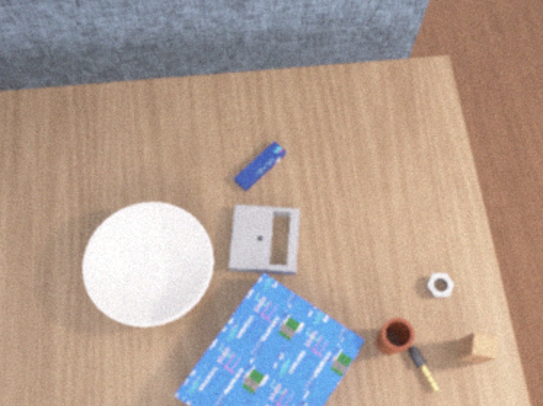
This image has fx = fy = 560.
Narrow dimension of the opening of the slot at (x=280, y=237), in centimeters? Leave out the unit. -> 2.0
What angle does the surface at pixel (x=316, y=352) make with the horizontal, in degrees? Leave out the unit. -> 0
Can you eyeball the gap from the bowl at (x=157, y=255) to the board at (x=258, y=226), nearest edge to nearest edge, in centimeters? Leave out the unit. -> 2.0
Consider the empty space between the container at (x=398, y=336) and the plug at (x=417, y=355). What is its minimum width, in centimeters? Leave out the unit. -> 0.6
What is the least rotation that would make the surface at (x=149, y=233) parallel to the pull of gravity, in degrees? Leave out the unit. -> 62
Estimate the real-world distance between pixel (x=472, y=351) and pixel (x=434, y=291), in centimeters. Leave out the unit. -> 8.2
